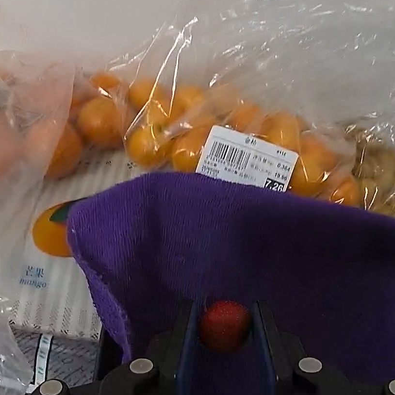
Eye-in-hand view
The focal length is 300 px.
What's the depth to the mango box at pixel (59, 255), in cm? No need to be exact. 15 cm
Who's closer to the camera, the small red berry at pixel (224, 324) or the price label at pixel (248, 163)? the small red berry
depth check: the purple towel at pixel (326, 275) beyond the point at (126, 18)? no
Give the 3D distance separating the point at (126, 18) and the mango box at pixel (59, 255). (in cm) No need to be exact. 19 cm
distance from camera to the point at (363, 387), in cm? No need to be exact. 6 cm
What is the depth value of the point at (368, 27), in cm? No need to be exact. 17 cm
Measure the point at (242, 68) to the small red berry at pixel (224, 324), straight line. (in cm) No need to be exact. 16 cm
